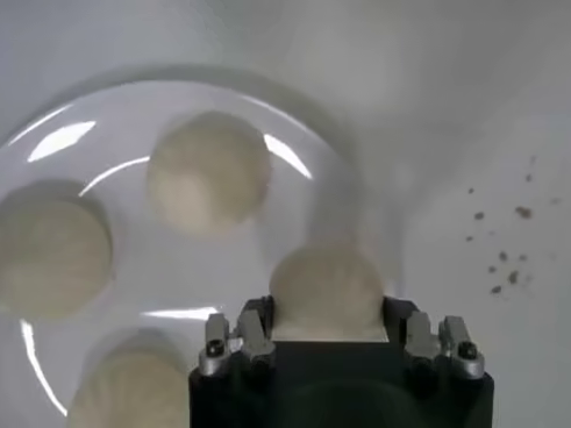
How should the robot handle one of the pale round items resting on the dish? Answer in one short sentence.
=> Grip it gently from both sides so that it doesn't get squashed.
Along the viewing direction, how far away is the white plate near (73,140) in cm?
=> About 28 centimeters.
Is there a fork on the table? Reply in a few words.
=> No, there's no fork.
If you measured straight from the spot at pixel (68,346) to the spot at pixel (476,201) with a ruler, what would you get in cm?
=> About 34 centimeters.
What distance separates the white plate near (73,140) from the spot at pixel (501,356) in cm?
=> About 38 centimeters.
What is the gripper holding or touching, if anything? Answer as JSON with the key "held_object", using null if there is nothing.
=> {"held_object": "round, pale bun"}
